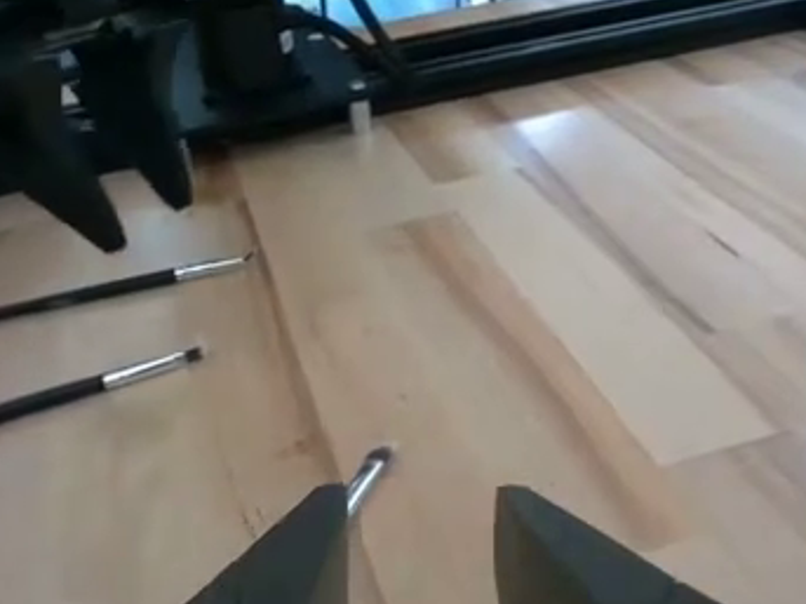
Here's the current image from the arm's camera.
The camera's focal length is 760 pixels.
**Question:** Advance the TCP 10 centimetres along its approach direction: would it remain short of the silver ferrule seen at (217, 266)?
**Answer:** Yep

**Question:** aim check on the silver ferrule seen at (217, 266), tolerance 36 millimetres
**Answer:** Nope

